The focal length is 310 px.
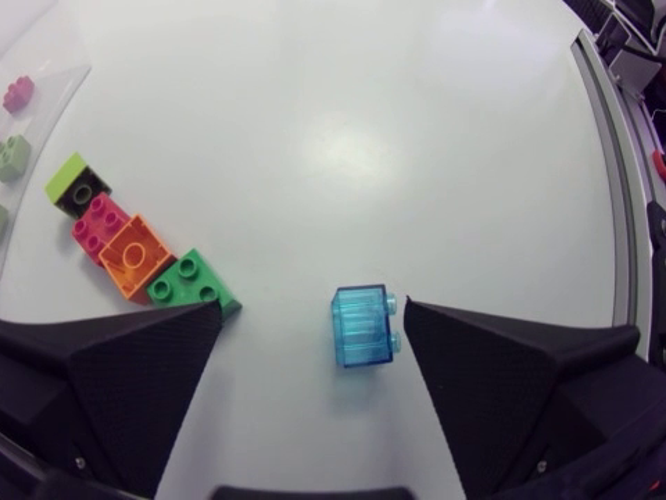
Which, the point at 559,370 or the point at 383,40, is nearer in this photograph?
the point at 559,370

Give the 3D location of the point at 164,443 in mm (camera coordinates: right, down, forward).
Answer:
(-44, 54, 65)

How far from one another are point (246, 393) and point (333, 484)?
6.3 centimetres

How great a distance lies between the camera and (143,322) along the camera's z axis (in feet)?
0.21

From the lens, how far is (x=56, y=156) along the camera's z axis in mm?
166

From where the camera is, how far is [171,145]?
0.17 meters

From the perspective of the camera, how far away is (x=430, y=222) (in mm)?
167

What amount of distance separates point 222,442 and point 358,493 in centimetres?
7.1

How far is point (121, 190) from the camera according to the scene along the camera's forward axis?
0.16 meters

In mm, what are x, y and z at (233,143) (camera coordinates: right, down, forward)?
(-59, -64, 175)

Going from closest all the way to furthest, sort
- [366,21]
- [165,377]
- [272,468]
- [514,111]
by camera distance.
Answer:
[165,377] < [272,468] < [514,111] < [366,21]

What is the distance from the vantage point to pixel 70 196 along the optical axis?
0.13 metres

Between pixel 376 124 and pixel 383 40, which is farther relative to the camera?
pixel 383 40

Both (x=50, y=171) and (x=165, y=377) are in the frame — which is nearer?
(x=165, y=377)

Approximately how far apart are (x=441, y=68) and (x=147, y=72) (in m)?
0.24

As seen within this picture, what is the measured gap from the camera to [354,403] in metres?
0.14

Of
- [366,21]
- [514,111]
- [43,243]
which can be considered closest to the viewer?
[43,243]

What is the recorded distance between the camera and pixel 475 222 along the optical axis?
0.553 feet

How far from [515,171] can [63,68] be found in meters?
0.44

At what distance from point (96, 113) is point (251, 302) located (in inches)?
7.89

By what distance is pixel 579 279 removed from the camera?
162 millimetres

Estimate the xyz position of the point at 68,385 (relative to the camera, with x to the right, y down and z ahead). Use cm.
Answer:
(-4.4, 2.5, 3.6)

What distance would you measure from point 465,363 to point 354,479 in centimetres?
10.0
